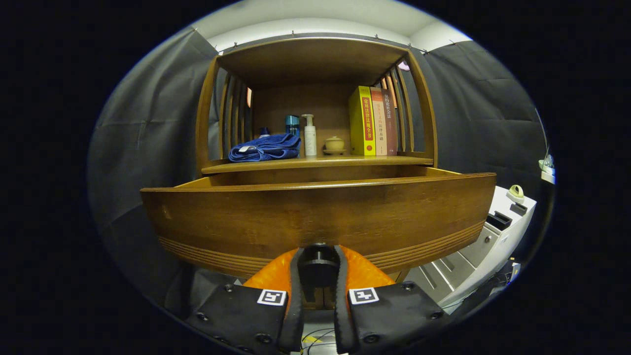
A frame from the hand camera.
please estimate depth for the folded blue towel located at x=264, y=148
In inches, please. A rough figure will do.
Somewhere near 16in.
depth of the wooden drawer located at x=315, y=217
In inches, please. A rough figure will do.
That's 6in.
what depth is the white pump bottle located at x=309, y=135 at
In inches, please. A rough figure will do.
The camera is 25in from the white pump bottle located at x=309, y=135.
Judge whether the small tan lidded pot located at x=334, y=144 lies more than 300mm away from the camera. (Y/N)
Y
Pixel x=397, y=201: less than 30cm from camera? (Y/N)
Y
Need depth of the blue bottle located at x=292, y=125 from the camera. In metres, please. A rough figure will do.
Maybe 0.60m.
